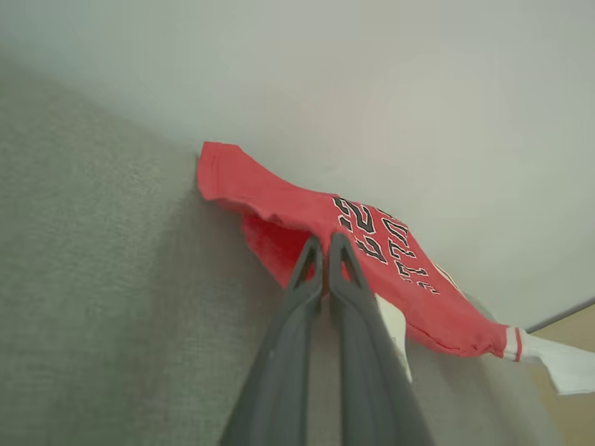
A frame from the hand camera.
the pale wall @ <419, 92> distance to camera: 42 centimeters
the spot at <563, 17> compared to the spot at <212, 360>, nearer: the spot at <212, 360>
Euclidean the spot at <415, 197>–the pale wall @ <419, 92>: 20 centimeters
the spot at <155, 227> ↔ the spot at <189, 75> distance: 24 centimeters
